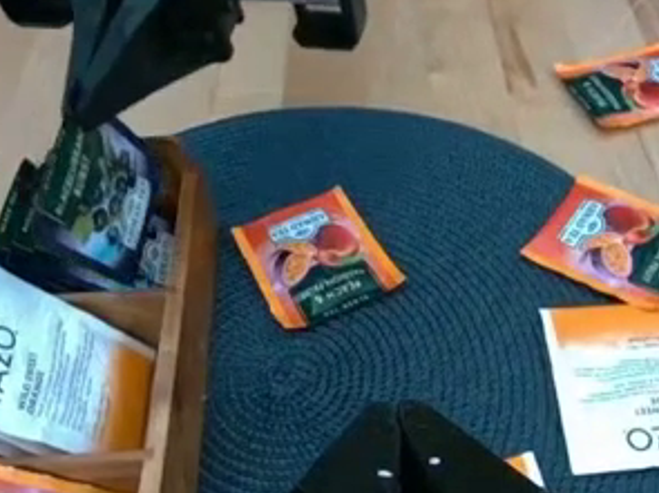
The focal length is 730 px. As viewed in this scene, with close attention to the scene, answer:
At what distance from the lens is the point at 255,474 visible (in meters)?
0.303

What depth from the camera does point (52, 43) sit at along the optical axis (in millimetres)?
540

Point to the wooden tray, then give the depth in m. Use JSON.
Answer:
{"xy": [179, 382], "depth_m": 0.295}

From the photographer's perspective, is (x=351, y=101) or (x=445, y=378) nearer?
(x=445, y=378)

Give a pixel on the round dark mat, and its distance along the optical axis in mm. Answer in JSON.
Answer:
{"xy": [441, 360], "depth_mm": 331}

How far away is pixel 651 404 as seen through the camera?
30.2 cm

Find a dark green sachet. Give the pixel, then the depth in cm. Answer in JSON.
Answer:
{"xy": [90, 197], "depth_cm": 33.7}

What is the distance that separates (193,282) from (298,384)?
0.221 feet

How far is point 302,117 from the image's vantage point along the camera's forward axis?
0.454 metres

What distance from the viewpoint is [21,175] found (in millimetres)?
344

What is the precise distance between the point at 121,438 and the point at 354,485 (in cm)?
24.4

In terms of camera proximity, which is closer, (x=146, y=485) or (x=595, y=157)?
(x=146, y=485)

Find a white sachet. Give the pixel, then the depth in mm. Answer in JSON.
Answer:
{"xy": [30, 360], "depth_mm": 280}

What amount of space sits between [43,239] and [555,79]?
12.44 inches

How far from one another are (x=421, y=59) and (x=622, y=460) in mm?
292

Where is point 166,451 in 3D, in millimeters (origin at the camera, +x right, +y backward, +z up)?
(-61, -266, -77)

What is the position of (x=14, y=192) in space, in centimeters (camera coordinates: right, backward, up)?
(-14.6, -33.8, 2.4)

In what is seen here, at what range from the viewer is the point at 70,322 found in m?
0.304

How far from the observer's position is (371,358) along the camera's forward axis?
0.335 meters

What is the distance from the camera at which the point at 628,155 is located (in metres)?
0.409

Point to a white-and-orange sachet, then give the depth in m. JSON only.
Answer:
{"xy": [635, 382], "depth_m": 0.310}

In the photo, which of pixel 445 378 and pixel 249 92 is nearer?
pixel 445 378
